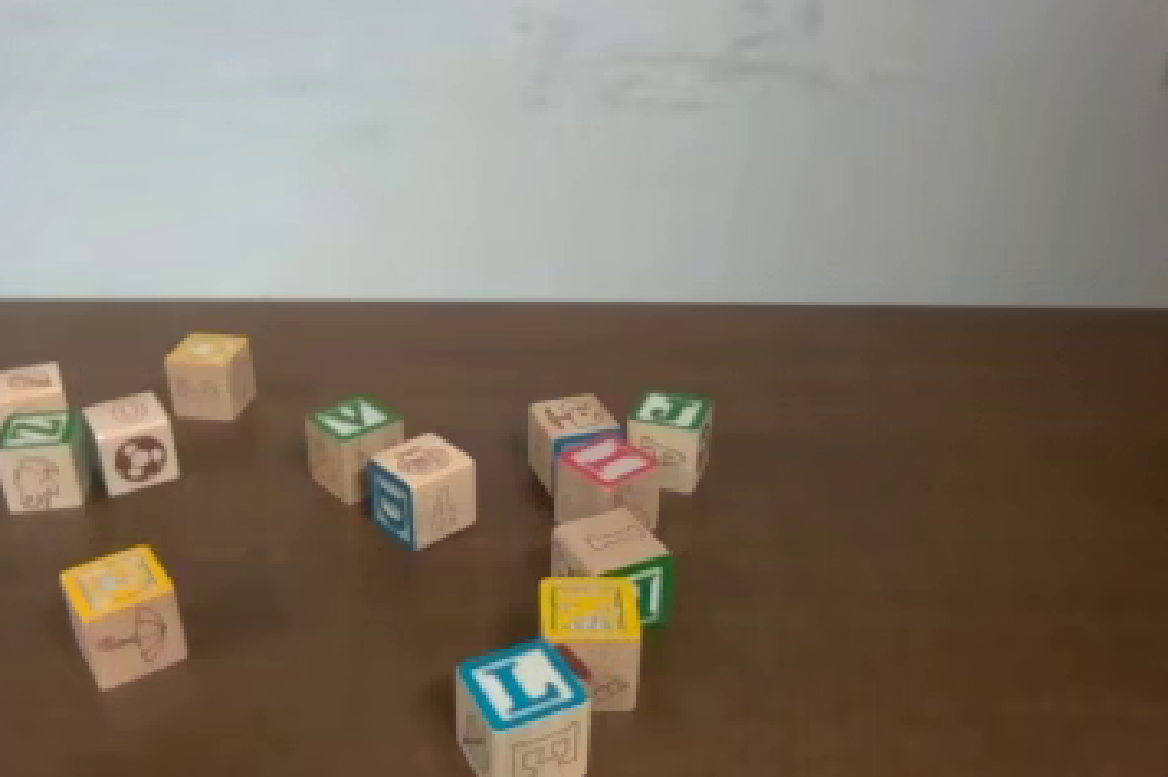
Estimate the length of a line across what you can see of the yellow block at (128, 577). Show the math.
Real span ≈ 2.9 cm
Opposite edges: (71, 598), (160, 566)
Span in the image = √((160 - 71)² + (598 - 566)²) = 95 px
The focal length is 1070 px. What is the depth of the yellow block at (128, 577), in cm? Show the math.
Depth = focal length · real span / span in the image = 1070 · 2.9 / 95 = 32.7 cm
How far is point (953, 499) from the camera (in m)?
0.43
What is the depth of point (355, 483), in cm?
43.8
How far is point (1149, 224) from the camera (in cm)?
58.7
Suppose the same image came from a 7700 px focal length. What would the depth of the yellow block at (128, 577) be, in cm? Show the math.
Depth = focal length · real span / span in the image = 7700 · 2.9 / 95 = 235.1 cm
